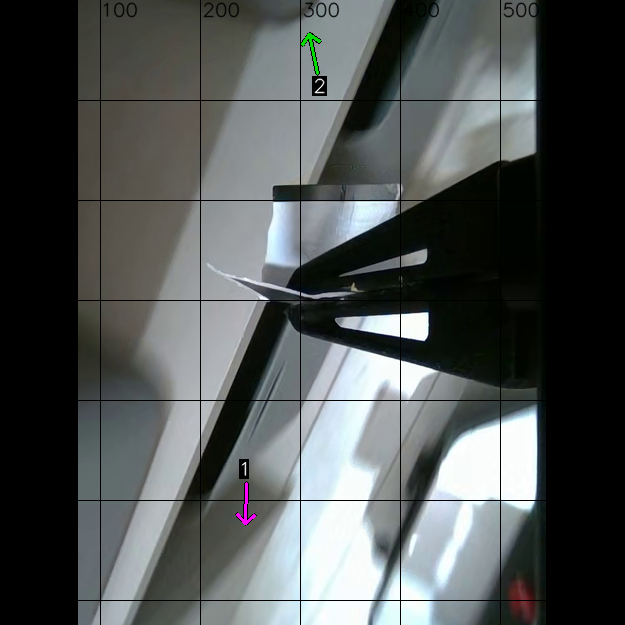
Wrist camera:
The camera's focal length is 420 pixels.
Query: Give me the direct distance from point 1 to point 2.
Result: ~0.558 m.
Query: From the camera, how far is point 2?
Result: ~0.256 m.
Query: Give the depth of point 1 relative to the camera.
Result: ~0.567 m.
